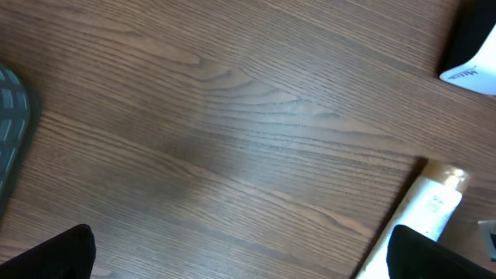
<question>how much left or right till im lined up with the white tube @ (430, 201)
Use centimeters. Number only. Positive means right.</question>
<answer>24.0</answer>
<question>After a 14cm push forward along its pointing axis, is the end effector still shy of the white tube @ (430, 201)?</question>
<answer>yes</answer>
